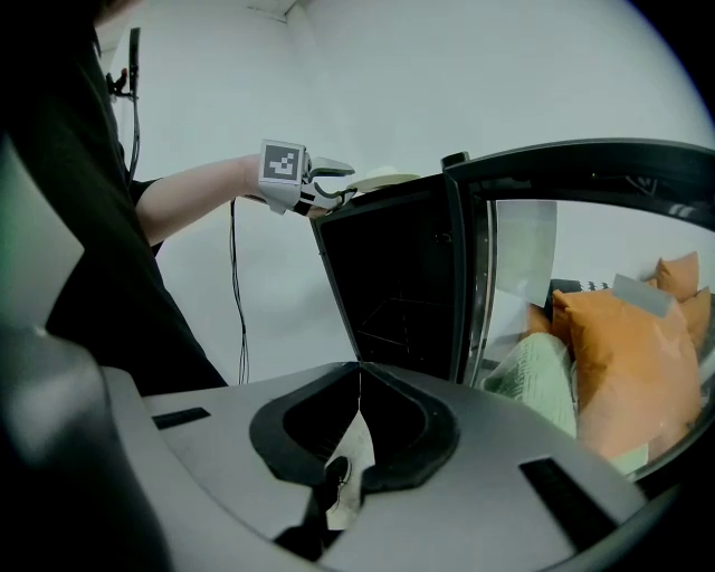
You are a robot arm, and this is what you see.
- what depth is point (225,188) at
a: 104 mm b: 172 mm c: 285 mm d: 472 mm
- b: 172 mm
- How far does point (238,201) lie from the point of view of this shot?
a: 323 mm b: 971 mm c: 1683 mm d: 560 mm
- d: 560 mm
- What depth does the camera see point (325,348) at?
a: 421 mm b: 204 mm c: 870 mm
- c: 870 mm
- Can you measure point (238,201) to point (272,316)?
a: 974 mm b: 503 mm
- b: 503 mm
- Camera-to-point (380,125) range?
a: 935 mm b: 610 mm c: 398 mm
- b: 610 mm
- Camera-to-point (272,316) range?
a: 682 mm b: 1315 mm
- a: 682 mm
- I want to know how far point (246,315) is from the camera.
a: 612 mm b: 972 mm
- a: 612 mm
